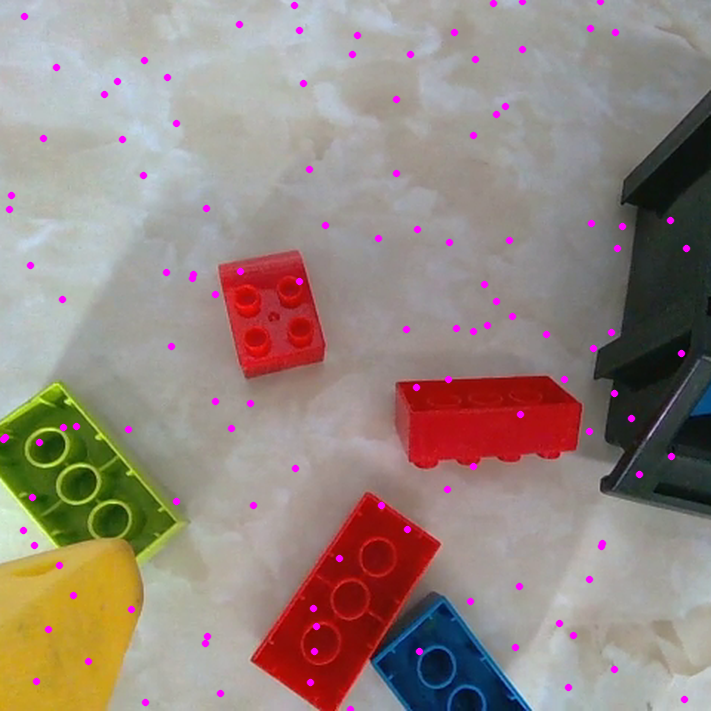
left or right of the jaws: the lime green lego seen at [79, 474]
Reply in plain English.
Going by the photo, left.
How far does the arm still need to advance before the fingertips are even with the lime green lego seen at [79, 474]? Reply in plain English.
About 0.086 meters.
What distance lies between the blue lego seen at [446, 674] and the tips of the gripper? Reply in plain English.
I estimate 0.121 meters.
